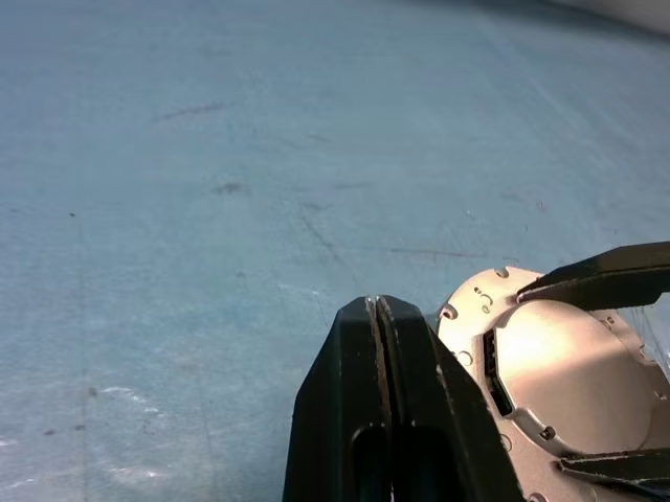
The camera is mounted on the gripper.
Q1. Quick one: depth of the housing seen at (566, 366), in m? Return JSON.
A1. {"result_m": 0.142}

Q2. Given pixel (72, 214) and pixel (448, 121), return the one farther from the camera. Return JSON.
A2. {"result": "pixel (448, 121)"}

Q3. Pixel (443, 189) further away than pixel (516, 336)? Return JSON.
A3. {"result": true}

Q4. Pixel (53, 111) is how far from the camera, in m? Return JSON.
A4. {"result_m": 0.204}

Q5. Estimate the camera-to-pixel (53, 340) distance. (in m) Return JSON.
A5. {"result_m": 0.142}

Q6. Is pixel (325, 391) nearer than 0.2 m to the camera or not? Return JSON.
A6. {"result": true}

